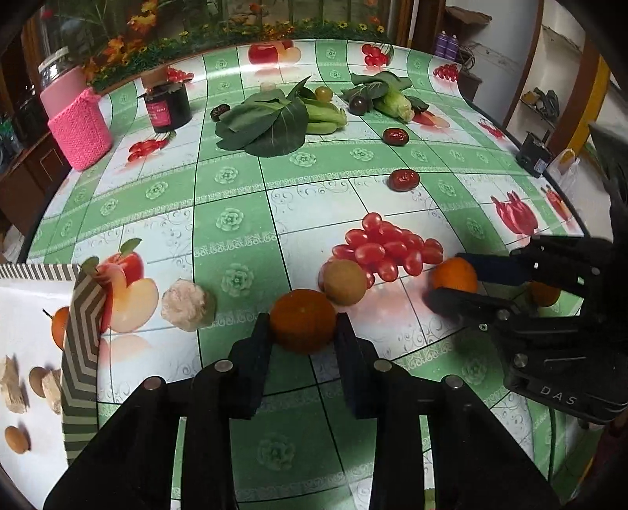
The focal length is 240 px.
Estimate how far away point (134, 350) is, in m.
0.11
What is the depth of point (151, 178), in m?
0.19
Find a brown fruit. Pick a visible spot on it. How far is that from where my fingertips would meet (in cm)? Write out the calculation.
Where the fingertips would meet: pixel (302, 320), depth ≈ 13.1 cm
Brown fruit: pixel (343, 278), depth ≈ 12.1 cm
Ahead = object depth − fingertip depth = 12.1 − 13.1 = -1.0 cm
Right of the fingertips ≈ 2.1 cm
Down from the fingertips ≈ -2.4 cm
Straight-line distance = √(ahead² + right² + down²) = √((-1.0)² + 2.1² + (-2.4)²) = 3.3 cm
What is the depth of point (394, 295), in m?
0.14
